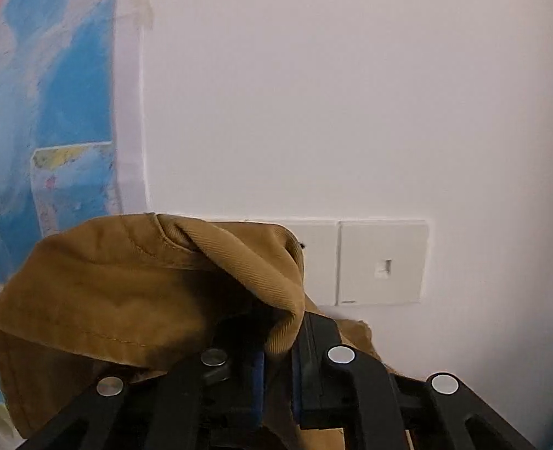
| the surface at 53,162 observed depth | 31.9 centimetres |
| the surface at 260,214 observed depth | 30.7 centimetres |
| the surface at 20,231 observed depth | 34.8 centimetres |
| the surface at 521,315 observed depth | 30.7 centimetres |
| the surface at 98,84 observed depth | 29.4 centimetres |
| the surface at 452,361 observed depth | 33.0 centimetres |
